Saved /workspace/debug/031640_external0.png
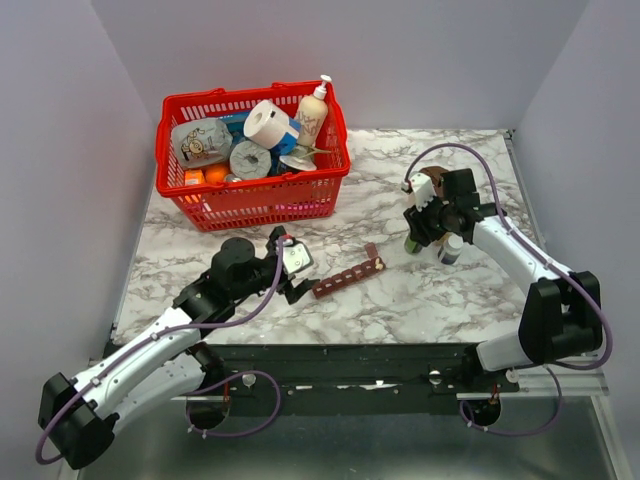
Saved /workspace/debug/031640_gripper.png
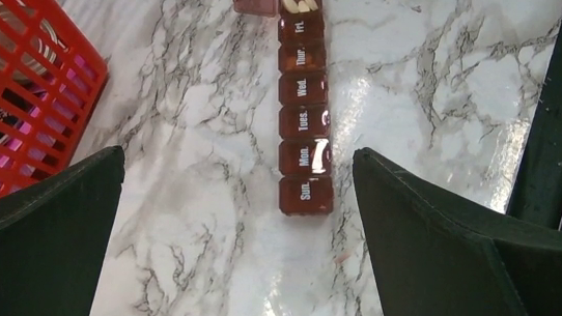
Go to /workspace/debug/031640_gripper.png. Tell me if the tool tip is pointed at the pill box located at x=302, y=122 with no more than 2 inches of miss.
no

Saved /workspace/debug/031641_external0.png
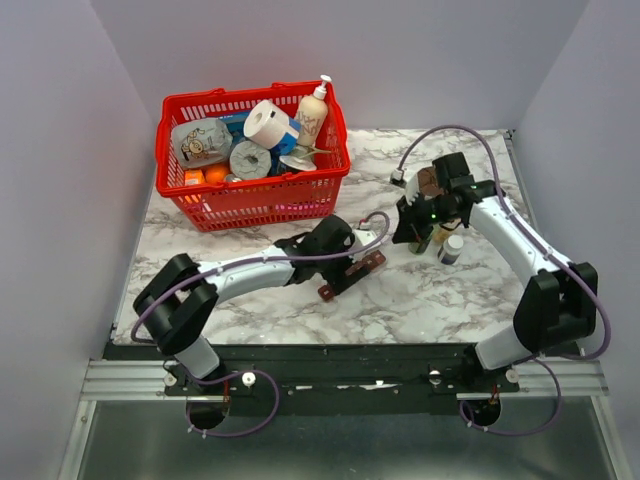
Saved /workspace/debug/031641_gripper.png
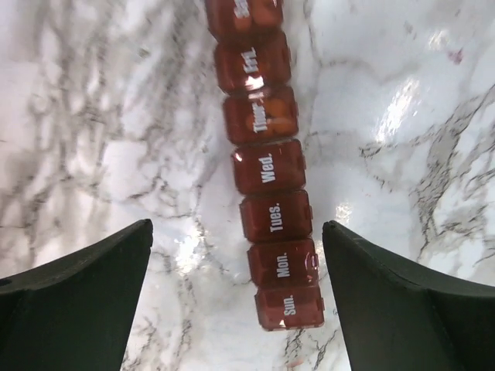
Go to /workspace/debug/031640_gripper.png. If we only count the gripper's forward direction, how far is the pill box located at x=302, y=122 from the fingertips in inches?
4.4 inches

